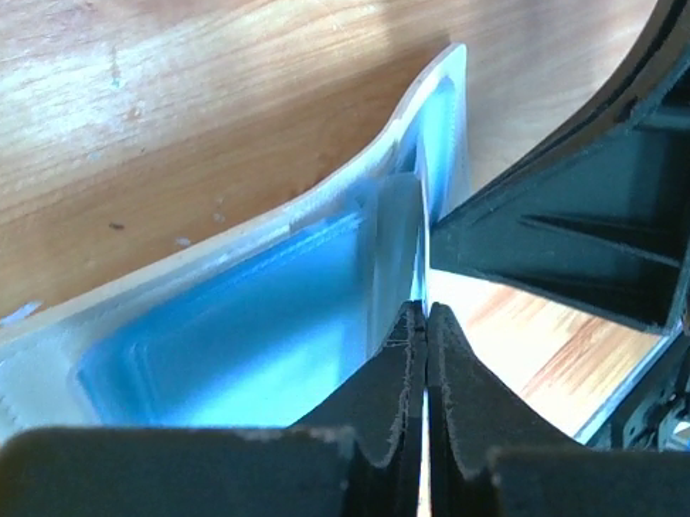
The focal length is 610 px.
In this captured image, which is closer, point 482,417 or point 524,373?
point 482,417

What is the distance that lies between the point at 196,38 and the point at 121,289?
0.06 m

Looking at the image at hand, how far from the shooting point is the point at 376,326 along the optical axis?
18.9cm

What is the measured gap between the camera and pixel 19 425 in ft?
0.48

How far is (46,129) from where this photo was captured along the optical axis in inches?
5.28

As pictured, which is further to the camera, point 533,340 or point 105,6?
point 533,340

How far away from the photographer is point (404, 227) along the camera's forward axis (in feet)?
0.59

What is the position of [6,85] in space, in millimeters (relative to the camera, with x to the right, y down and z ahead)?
(-65, -34, 128)

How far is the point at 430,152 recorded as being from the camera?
19.4cm

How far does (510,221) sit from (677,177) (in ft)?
0.16

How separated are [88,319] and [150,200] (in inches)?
1.19

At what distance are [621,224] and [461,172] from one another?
0.06 meters

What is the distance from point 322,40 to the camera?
167 millimetres

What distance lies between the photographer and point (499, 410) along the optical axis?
8.2 centimetres

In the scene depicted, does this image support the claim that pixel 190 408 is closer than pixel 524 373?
Yes

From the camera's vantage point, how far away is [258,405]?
176 mm

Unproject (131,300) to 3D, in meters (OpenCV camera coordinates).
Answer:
(-0.049, 0.010, 0.151)

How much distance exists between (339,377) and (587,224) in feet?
0.28

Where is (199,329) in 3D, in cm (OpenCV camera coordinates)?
(-3.6, 1.8, 16.0)

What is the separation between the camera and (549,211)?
0.562 ft

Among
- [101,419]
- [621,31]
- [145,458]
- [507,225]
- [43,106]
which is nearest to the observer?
[145,458]

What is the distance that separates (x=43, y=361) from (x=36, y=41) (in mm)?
67

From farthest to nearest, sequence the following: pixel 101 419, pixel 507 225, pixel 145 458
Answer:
pixel 507 225
pixel 101 419
pixel 145 458
